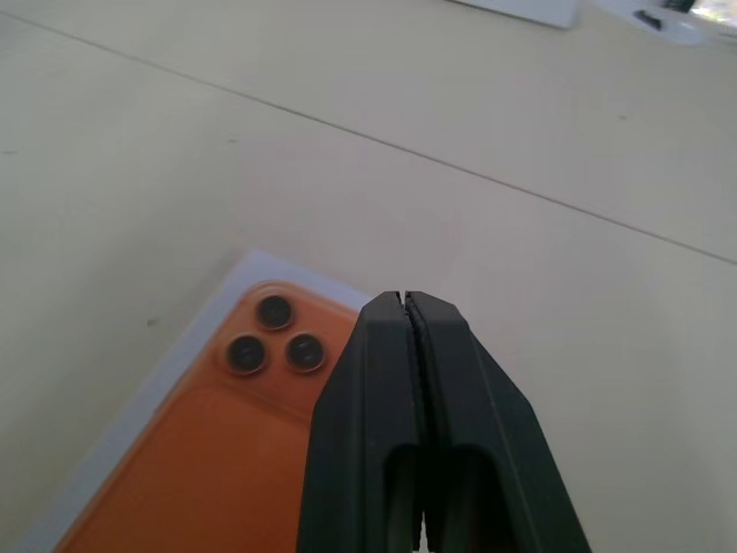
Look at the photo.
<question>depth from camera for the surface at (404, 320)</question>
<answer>approximately 7.9cm</answer>
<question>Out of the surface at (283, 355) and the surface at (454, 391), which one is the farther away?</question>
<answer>the surface at (283, 355)</answer>
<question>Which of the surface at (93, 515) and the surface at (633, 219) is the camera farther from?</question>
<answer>the surface at (633, 219)</answer>
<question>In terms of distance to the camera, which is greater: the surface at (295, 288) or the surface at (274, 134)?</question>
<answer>the surface at (274, 134)</answer>
